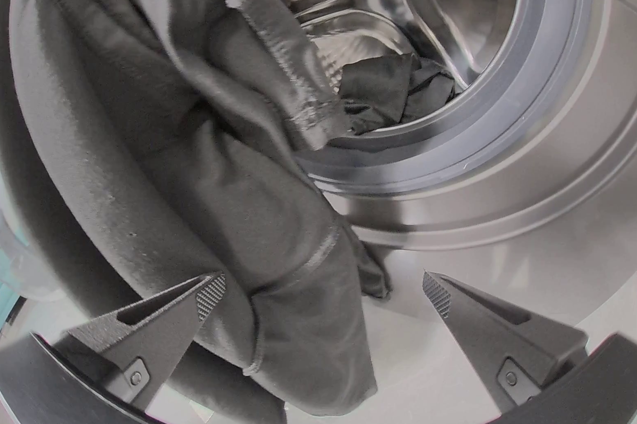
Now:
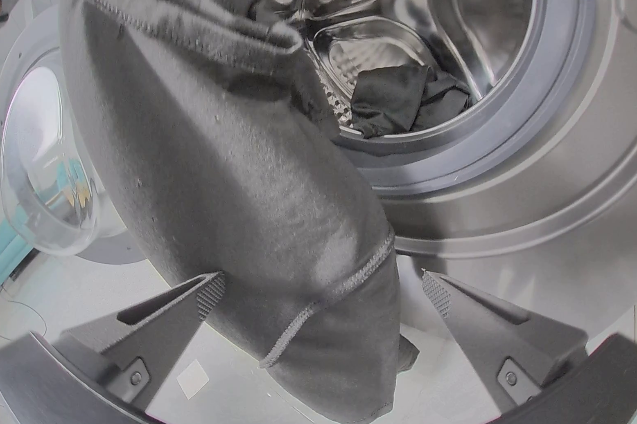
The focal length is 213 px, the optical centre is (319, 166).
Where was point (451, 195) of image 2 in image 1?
[459, 183]
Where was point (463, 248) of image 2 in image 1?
[475, 235]
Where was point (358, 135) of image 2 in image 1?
[348, 133]
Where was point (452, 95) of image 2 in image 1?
[439, 81]
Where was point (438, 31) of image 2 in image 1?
[414, 18]
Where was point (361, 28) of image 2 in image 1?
[335, 22]
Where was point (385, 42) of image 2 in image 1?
[360, 35]
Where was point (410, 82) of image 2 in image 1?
[396, 72]
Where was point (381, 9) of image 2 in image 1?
[354, 1]
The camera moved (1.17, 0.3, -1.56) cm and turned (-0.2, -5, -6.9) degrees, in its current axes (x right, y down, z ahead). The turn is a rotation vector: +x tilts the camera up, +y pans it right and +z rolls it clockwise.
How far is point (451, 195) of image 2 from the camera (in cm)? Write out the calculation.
Match in image 1: (459, 183)
Lens distortion: too large to triangulate
Estimated depth ≈ 13.6 cm
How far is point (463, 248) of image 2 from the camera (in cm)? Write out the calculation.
Match in image 1: (475, 235)
Lens distortion: too large to triangulate
Estimated depth ≈ 15.0 cm
